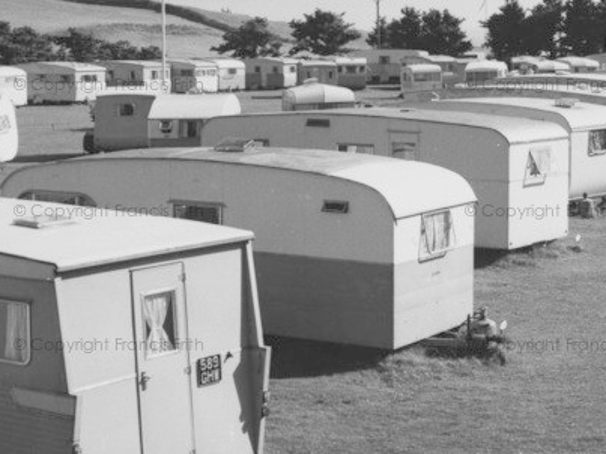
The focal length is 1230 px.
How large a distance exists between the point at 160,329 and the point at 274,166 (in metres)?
5.76

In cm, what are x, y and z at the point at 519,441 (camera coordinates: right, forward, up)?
(215, 1212, -213)

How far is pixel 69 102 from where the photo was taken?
65992mm

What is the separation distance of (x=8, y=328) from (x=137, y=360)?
1.00 m

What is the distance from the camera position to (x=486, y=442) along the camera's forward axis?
12.1 metres

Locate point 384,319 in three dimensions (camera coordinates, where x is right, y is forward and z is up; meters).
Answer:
(0.97, 14.63, -1.11)

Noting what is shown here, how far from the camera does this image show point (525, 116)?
25.4 m

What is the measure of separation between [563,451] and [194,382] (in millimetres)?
3899

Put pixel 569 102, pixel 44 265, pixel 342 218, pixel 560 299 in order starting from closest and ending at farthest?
pixel 44 265, pixel 342 218, pixel 560 299, pixel 569 102

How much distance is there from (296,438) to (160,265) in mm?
3242

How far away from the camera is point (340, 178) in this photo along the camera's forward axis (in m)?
14.8

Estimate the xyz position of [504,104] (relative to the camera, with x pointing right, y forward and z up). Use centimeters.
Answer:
(442, 2670, 269)

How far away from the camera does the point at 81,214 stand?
35.9 ft

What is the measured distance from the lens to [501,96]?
3203 centimetres

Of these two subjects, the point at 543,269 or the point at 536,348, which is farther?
the point at 543,269

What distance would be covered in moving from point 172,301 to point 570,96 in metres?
23.2

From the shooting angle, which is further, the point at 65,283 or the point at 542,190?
the point at 542,190

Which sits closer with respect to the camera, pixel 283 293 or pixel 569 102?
pixel 283 293

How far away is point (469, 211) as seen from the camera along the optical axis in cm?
1601

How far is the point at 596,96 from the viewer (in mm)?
31050

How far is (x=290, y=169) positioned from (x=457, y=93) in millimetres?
20999

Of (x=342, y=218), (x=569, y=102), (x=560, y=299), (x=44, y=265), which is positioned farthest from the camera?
(x=569, y=102)

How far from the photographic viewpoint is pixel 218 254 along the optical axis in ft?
33.8
